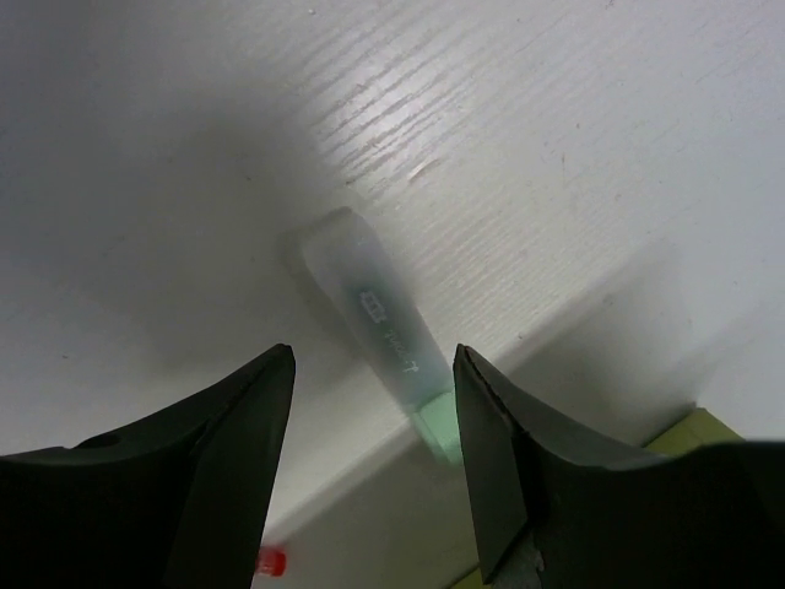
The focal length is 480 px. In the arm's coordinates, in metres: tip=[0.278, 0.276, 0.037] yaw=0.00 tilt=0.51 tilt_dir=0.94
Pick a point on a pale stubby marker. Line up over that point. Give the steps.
Pale stubby marker: at (378, 317)
Spot straight below the gripper: (360, 331)
Gap right in the image ≈ 0.006 m
Gap up in the image ≈ 0.006 m
Image right, in the arm's axes = (cos(yaw), sin(yaw)) = (cos(0.00), sin(0.00)) = (1.000, 0.000)
Image up, in the arm's axes = (-sin(yaw), cos(yaw)) = (0.000, 1.000)
Move = gap right × image right + gap up × image up = 0.006 × (1.000, 0.000) + 0.006 × (0.000, 1.000) = (0.006, 0.006) m
New position = tip + move = (0.278, 0.276) + (0.006, 0.006) = (0.284, 0.282) m
Distance to move = √(0.006² + 0.006²) = 0.008 m
Lined up to begin with (within 0.02 m)? 0.008 < 0.02, so yes
